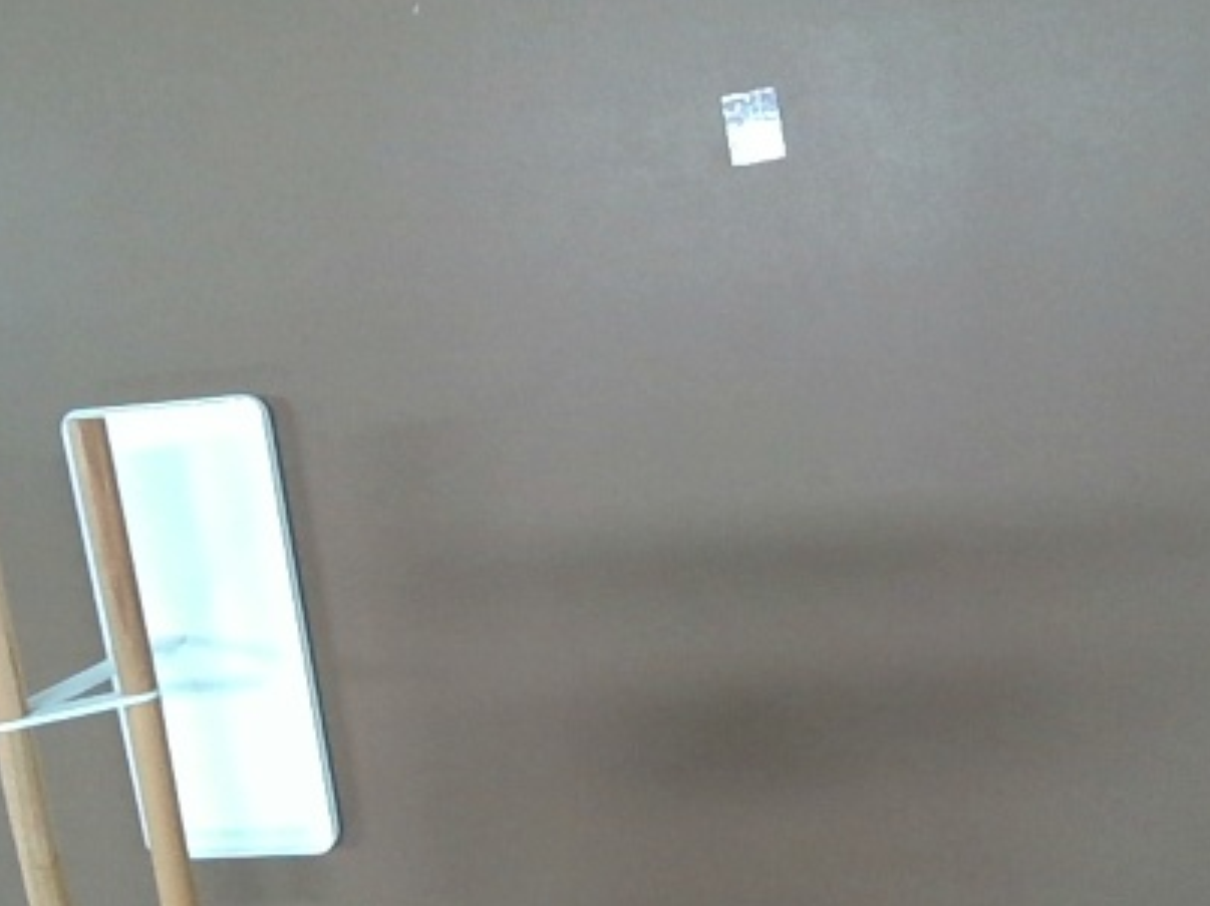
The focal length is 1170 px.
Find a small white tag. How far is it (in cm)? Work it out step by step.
Position in the image: (753, 124)
Opposite edges: (747, 92), (759, 164)
Size in pixels = √((759 - 747)² + (164 - 92)²) = 73 px
Actual size ≈ 3.1 cm
Depth = focal length · actual size / size in pixels = 1170 · 3.1 / 73 = 49.7 cm
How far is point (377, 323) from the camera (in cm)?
55.5
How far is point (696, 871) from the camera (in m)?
0.595
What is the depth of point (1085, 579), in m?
0.543
